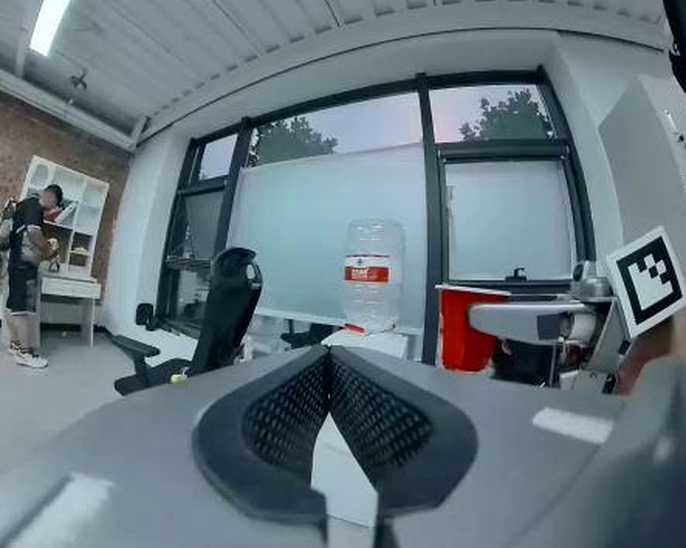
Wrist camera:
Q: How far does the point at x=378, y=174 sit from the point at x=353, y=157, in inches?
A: 9.1 in or so.
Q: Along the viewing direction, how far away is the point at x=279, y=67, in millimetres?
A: I'd estimate 1322 mm.
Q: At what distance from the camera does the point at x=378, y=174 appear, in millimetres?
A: Maybe 1431 mm.
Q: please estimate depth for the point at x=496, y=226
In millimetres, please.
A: Roughly 1191 mm from the viewpoint.
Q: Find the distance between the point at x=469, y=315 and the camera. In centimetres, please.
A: Estimated at 19.3 cm.
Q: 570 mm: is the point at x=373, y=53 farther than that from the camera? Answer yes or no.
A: Yes
